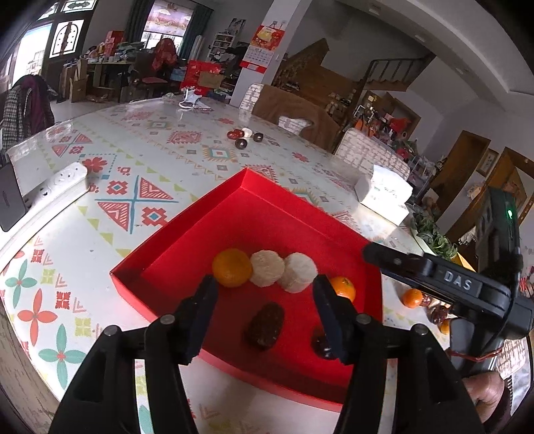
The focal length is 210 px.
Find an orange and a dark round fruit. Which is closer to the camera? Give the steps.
Orange: pixel (230, 265), depth ≈ 16.7 cm
Dark round fruit: pixel (242, 144), depth ≈ 41.1 cm
Depths: 16.7 < 41.1
Closer to the camera: orange
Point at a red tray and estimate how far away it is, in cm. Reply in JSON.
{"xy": [249, 213], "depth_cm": 27.0}
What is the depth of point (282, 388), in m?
0.103
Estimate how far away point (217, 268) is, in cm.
16.6
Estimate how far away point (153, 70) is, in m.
2.159
